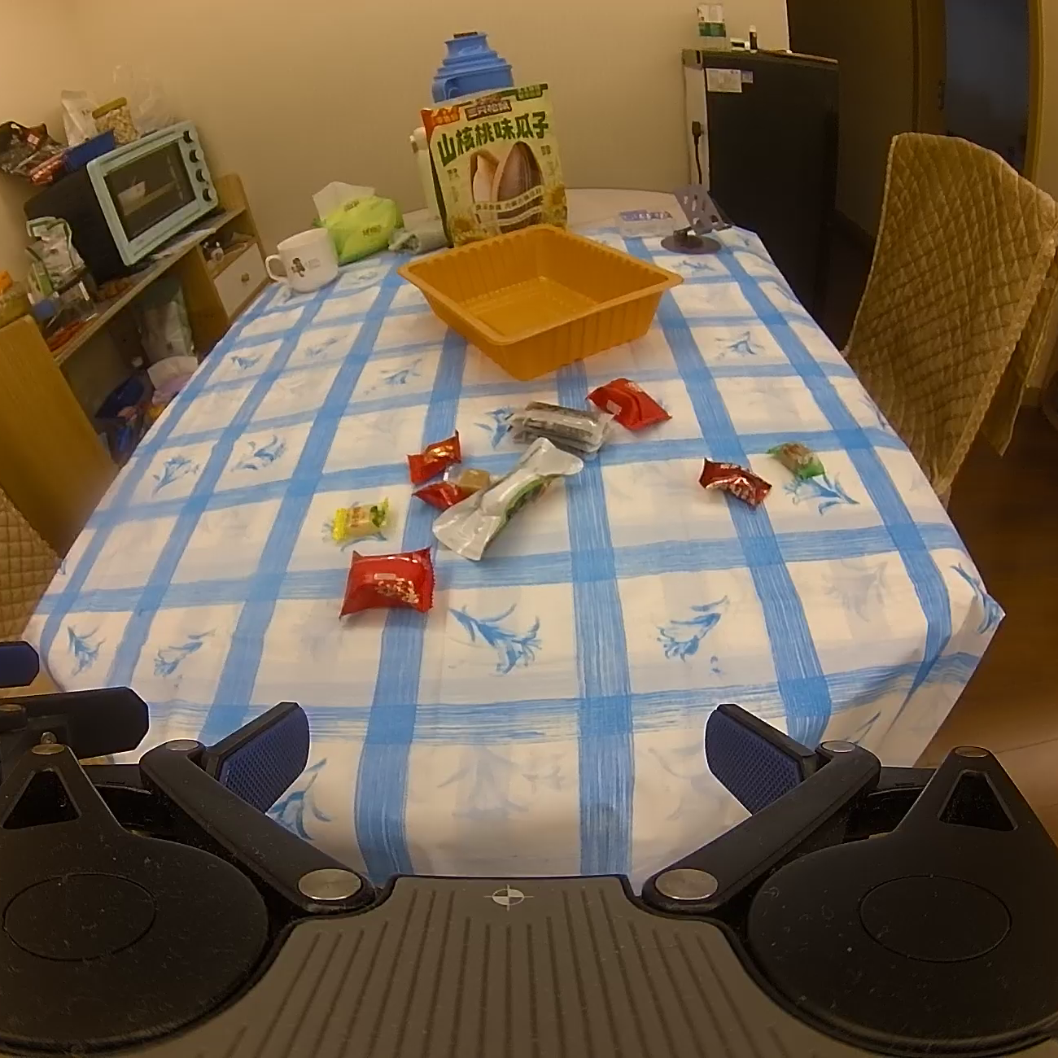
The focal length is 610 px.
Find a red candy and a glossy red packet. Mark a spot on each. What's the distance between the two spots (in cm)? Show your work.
Red candy: pixel (402, 578), depth ≈ 38.5 cm
Glossy red packet: pixel (438, 453), depth ≈ 47.8 cm
Offset in the image plane ≈ 9.8 cm
Depth offset = 47.8 - 38.5 = 9.3 cm
Total distance = √(offset in the image plane² + depth offset²) = √(9.8² + 9.3²) = 13.5 cm
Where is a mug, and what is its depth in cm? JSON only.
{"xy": [307, 255], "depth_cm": 80.6}
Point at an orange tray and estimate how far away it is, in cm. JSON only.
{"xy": [542, 295], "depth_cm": 69.5}
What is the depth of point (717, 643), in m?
0.348
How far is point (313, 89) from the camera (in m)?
1.176
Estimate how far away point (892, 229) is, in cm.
82.4
